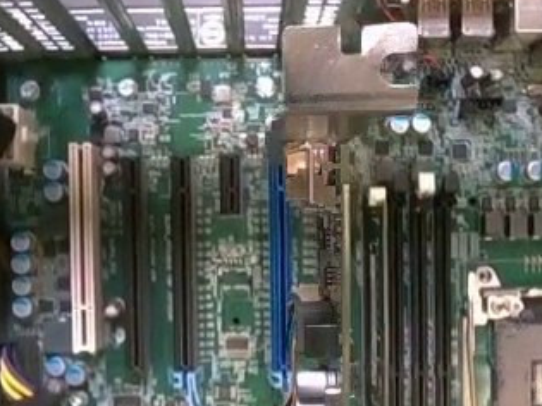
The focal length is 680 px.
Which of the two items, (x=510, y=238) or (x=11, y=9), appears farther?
(x=510, y=238)

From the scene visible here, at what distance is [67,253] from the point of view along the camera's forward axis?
0.287m

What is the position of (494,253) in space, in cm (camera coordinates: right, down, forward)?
(9.6, 2.2, 29.2)

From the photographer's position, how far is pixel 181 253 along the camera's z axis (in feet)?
0.927

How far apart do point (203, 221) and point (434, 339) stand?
0.111 meters

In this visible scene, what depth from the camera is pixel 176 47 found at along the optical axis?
28.3cm

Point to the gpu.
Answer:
(327, 274)

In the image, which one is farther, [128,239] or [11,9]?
[128,239]

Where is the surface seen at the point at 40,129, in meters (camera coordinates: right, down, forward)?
(-0.099, -0.031, 0.292)

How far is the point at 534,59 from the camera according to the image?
0.295 metres

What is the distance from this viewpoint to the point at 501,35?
28.3 centimetres

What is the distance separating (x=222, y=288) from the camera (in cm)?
28.9

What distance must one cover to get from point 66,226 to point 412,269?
148 mm

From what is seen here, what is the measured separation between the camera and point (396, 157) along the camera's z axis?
0.294 m

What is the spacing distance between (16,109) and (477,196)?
0.194 metres

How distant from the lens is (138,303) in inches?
11.01

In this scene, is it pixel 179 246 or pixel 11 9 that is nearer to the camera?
pixel 11 9

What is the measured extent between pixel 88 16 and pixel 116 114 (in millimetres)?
56
